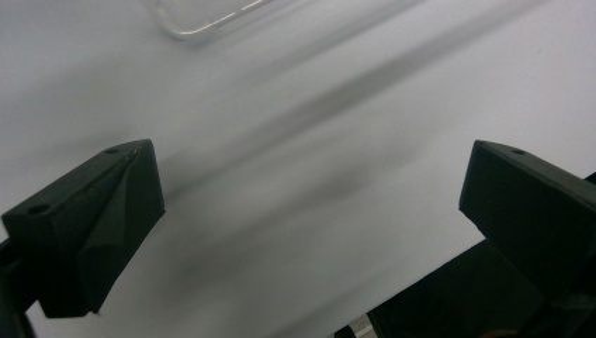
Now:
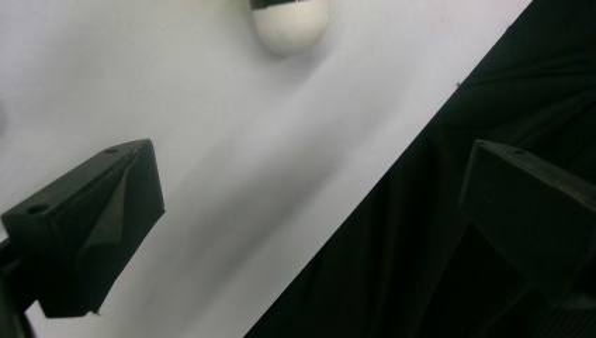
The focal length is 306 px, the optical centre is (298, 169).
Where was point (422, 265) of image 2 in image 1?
out of view
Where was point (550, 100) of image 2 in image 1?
out of view
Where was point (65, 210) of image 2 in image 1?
on the gripper
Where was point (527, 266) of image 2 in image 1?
on the gripper
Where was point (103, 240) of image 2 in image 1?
on the gripper
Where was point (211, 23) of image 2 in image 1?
out of view
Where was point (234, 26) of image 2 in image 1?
out of view
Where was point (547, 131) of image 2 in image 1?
out of view
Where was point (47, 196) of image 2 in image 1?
on the gripper
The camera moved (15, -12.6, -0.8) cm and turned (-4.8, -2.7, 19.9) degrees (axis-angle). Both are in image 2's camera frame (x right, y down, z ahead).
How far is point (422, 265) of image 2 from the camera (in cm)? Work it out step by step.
Same point in image 1: out of view, so can't triangulate
Depth by eye ≈ 20.4 cm
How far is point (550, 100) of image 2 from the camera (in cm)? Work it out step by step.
Same point in image 1: out of view, so can't triangulate
Depth by eye ≈ 21.8 cm
